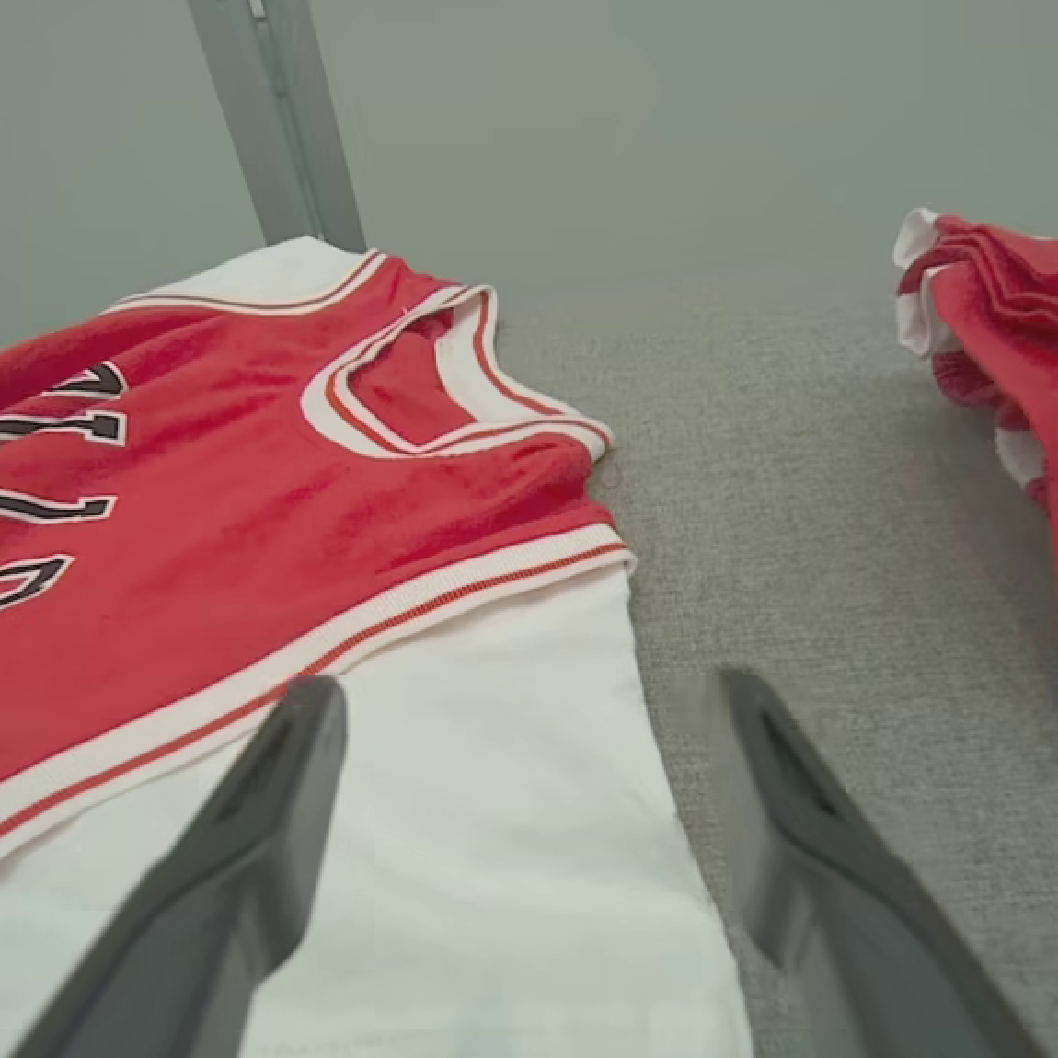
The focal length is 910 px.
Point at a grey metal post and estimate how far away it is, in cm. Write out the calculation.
Position in the image: (284, 63)
Edges: (225, 120), (329, 96)
Size in the image = sqrt((329 - 225)^2 + (120 - 96)^2) = 107 px
Actual size ≈ 7.4 cm
Depth = focal length * actual size / size in the image = 910 * 7.4 / 107 = 62.9 cm
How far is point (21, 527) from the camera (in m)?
0.27
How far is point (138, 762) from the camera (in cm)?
19.1
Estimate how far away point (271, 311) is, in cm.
38.5
